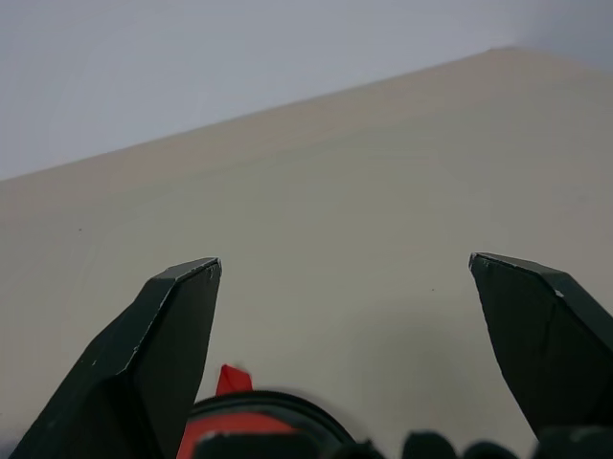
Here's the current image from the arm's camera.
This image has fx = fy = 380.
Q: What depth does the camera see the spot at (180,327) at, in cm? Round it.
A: 7 centimeters
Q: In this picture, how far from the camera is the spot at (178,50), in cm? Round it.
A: 54 centimeters
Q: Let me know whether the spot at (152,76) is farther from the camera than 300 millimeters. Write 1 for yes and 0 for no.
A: 1
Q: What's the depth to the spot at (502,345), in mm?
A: 87 millimeters
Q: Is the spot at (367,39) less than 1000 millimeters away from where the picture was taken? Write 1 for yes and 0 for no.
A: 1
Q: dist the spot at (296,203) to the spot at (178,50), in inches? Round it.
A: 14 inches
